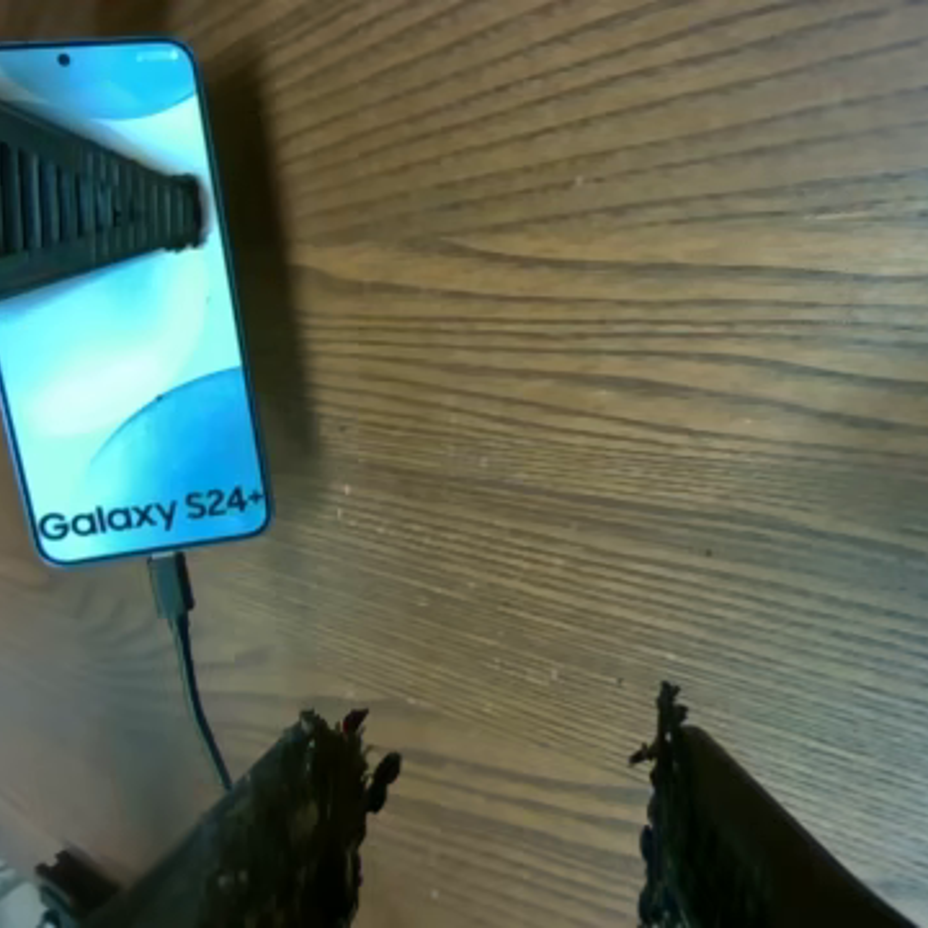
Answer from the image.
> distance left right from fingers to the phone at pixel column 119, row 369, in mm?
left: 124 millimeters
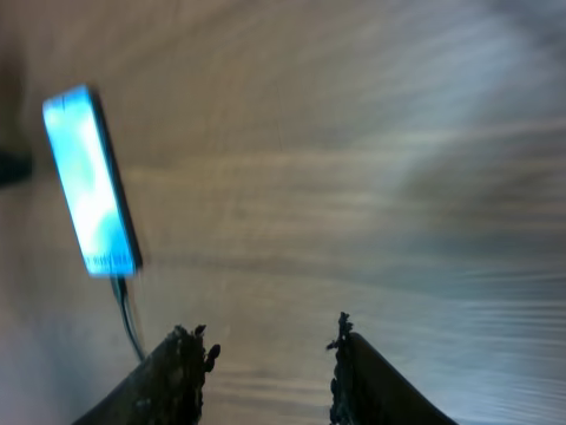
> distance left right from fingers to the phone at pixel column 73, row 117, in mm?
left: 170 millimeters
